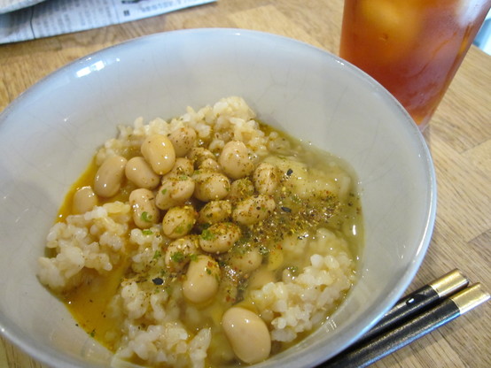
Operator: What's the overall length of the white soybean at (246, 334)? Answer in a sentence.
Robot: The span of the white soybean at (246, 334) along its longest direction is 0.019 m.
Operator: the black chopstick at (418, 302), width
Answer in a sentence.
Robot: The width across the black chopstick at (418, 302) works out to 0.007 m.
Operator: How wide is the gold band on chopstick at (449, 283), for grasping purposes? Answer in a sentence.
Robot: The gold band on chopstick at (449, 283) measures 0.007 m across.
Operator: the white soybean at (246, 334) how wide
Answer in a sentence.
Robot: The span of the white soybean at (246, 334) from edge to edge is 0.013 m.
